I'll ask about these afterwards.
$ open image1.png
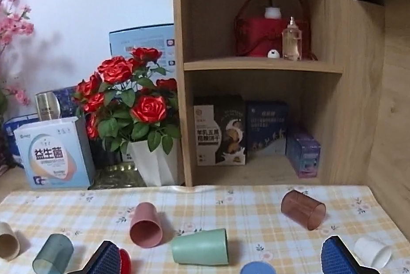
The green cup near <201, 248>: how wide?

6.5 cm.

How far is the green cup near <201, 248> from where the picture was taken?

48.8 cm.

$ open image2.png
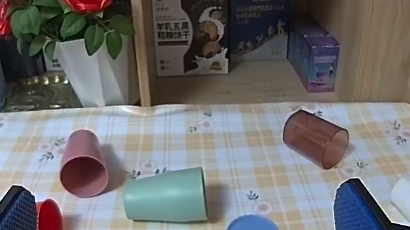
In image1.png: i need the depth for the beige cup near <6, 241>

50.7 cm.

